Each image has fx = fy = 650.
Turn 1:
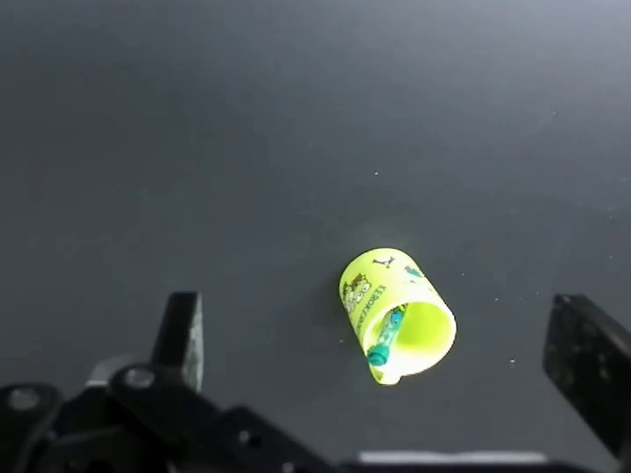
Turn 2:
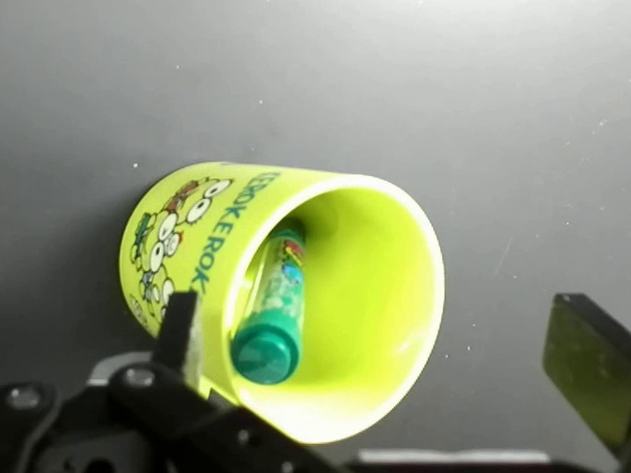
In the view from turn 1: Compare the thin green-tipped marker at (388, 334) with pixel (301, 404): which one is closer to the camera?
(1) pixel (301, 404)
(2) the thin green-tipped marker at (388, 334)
(2)
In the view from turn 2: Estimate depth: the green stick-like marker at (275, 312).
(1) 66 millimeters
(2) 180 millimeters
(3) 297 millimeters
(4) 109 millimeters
(2)
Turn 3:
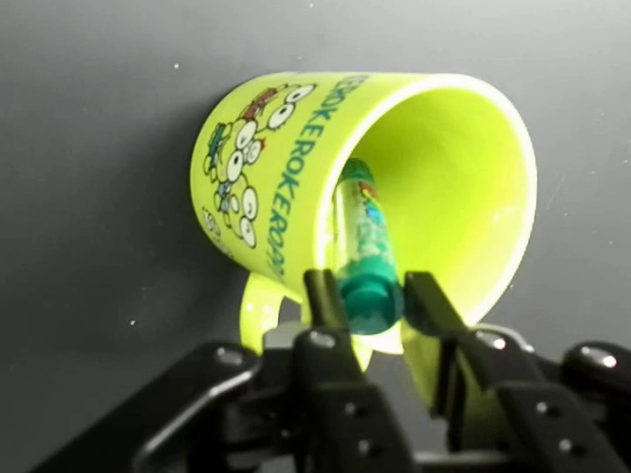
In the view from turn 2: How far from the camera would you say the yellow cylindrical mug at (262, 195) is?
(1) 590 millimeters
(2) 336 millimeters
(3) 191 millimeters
(3)
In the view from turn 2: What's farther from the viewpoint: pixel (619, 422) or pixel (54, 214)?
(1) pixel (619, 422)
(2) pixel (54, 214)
(2)
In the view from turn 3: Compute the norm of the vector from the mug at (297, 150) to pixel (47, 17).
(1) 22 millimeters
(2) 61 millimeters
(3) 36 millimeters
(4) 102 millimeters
(4)
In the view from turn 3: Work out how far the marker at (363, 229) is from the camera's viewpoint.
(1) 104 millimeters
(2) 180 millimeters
(2)
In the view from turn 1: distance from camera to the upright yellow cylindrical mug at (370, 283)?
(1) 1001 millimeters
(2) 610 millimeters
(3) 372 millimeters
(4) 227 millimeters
(2)
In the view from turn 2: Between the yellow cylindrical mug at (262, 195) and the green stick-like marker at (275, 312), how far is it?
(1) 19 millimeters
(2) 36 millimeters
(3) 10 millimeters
(2)
